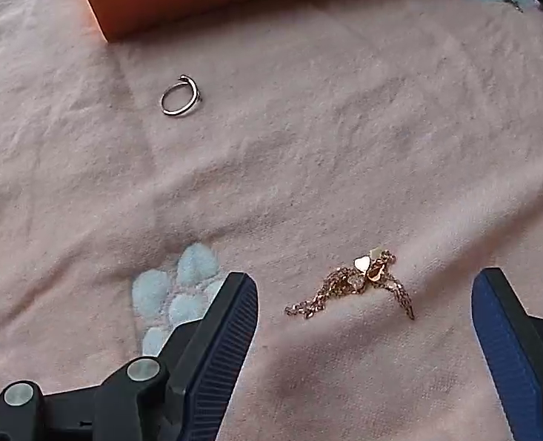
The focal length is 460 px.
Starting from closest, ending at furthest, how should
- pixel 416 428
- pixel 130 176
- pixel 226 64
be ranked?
pixel 416 428 → pixel 130 176 → pixel 226 64

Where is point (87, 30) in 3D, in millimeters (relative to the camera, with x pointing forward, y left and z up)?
(215, 103, 96)

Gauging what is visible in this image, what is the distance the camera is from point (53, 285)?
0.158 meters

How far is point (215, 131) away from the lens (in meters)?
0.179

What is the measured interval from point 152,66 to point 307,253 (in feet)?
0.375

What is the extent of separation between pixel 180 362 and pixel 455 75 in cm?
16.4

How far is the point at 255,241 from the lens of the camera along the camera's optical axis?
0.521ft

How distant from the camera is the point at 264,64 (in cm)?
19.2

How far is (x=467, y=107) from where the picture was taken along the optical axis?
17.3cm

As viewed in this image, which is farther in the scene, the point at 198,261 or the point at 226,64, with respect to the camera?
the point at 226,64

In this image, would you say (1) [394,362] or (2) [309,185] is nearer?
(1) [394,362]

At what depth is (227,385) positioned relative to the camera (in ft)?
0.318

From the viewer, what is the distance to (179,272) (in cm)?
15.7

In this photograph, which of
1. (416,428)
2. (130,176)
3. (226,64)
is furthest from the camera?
(226,64)

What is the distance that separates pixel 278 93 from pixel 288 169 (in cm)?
3.7

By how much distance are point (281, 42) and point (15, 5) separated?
0.613 feet

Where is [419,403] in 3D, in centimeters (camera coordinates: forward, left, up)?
(12.8, -4.3, -5.8)

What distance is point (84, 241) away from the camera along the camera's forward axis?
16.4cm

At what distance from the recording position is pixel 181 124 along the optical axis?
0.599 ft

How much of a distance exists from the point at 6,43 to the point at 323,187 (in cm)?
20.7

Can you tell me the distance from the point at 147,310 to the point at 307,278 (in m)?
0.057

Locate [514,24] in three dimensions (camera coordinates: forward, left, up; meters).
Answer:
(0.192, -0.122, 0.099)

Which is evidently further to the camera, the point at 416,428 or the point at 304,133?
the point at 304,133
